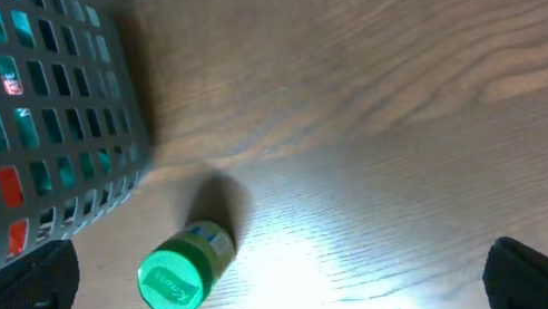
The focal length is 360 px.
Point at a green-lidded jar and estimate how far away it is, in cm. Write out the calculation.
Pixel: (182, 269)
Edges: (162, 243), (210, 291)
Apparent span = sqrt((210 - 162)^2 + (291 - 243)^2) = 68 px
Real span ≈ 6.0 cm
Distance from the camera = focal length * real span / apparent span = 360 * 6.0 / 68 = 31.8 cm
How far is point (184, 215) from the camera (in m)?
0.41
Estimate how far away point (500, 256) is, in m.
0.08
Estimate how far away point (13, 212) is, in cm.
21.2
